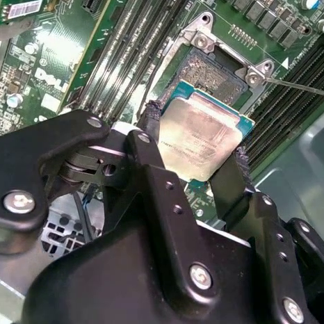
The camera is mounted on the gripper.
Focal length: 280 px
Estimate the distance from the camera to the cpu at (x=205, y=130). About 13.9 cm
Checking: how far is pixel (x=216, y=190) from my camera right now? About 14.8 cm
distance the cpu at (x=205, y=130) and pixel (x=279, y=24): About 9.7 cm
